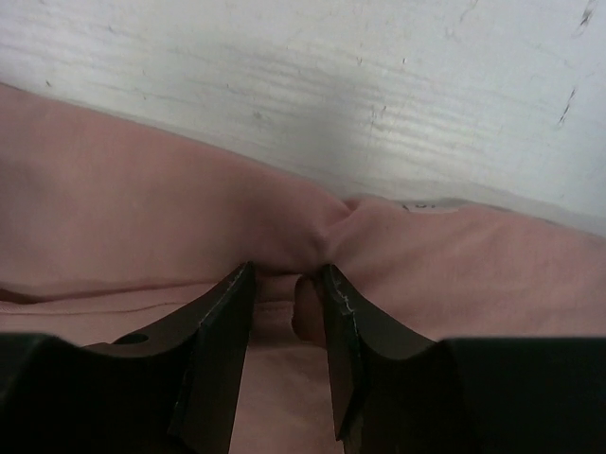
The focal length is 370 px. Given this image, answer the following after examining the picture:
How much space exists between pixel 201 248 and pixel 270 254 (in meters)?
0.03

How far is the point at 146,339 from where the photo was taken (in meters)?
0.07

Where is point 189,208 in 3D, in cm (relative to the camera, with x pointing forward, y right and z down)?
(14.6, -4.5, -1.0)

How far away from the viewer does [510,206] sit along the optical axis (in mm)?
148

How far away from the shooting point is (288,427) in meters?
0.16

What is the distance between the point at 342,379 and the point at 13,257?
14.6 centimetres

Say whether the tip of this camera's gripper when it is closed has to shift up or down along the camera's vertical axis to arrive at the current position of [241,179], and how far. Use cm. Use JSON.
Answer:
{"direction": "up", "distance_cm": 3.7}

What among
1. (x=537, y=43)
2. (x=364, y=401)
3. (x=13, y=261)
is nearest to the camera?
(x=364, y=401)

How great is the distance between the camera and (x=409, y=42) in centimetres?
13.5

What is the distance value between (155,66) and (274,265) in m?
0.09

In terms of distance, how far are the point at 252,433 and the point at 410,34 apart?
0.17 meters

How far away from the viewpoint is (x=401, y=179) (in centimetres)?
14.8

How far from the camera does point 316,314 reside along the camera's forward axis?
5.92 inches

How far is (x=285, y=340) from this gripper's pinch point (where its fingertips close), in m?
0.03

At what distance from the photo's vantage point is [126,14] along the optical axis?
0.14 meters

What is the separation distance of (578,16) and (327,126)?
9.5 centimetres

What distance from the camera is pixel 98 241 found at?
5.92 inches

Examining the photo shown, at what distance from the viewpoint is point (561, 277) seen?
14.0cm

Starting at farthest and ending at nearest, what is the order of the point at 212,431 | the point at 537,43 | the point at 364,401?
the point at 537,43 → the point at 212,431 → the point at 364,401

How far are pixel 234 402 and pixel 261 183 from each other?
0.08 metres

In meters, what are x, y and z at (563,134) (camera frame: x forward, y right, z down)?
(0.140, 0.099, -0.037)

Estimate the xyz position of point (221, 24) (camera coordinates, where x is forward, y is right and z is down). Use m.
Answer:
(0.136, -0.030, -0.077)

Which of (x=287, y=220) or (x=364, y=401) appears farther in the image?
(x=287, y=220)

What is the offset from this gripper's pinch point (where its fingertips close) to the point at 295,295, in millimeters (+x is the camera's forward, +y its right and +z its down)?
(0, 3, 9)

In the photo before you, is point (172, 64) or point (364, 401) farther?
point (172, 64)

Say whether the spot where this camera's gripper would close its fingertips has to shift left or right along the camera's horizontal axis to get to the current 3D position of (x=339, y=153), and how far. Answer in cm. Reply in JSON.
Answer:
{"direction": "right", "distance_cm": 2.1}
